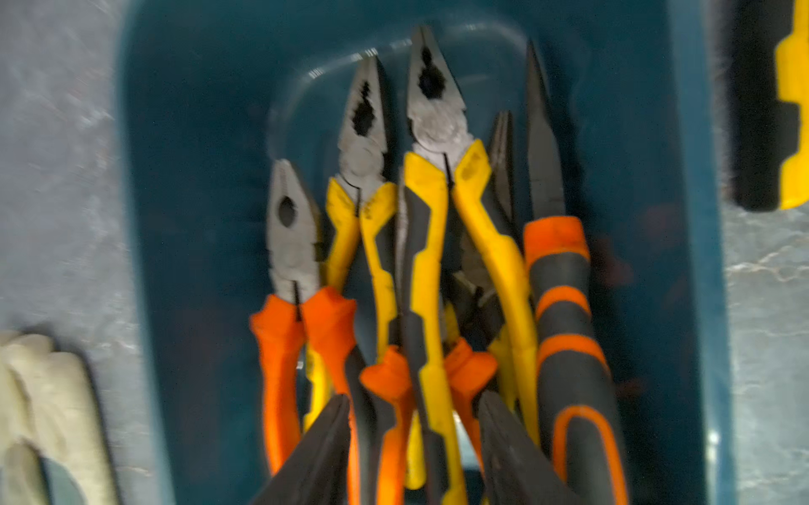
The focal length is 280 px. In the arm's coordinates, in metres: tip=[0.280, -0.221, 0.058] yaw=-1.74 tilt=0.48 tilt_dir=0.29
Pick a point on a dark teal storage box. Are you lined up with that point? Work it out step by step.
Dark teal storage box: pixel (220, 65)
Where the gripper would land: (409, 406)
Error right in the image ~ -0.089 m
Error up in the image ~ 0.126 m
Image right, in the arm's axes = (cos(yaw), sin(yaw)) = (cos(-1.74), sin(-1.74)) = (-0.168, -0.986)
Image up, in the arm's axes = (-sin(yaw), cos(yaw)) = (0.986, -0.168)
Move = error right * image right + error up * image up = -0.089 * (-0.168, -0.986) + 0.126 * (0.986, -0.168) = (0.139, 0.067) m
New position = tip + move = (0.280, -0.221) + (0.139, 0.067) = (0.419, -0.154) m
Length of the move = sqrt(0.139**2 + 0.067**2) = 0.154 m
Lined up (within 0.02 m)? 0.154 >= 0.02, so no
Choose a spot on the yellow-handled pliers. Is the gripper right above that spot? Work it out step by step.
Yellow-handled pliers: pixel (448, 162)
Where the gripper would land: (409, 406)
Error right in the image ~ 0.012 m
Error up in the image ~ 0.080 m
Image right, in the arm's axes = (cos(yaw), sin(yaw)) = (cos(-1.74), sin(-1.74)) = (-0.168, -0.986)
Image up, in the arm's axes = (-sin(yaw), cos(yaw)) = (0.986, -0.168)
Move = error right * image right + error up * image up = 0.012 * (-0.168, -0.986) + 0.080 * (0.986, -0.168) = (0.077, -0.025) m
New position = tip + move = (0.280, -0.221) + (0.077, -0.025) = (0.357, -0.246) m
Length of the move = sqrt(0.077**2 + (-0.025)**2) = 0.081 m
Lined up (within 0.02 m)? 0.081 >= 0.02, so no
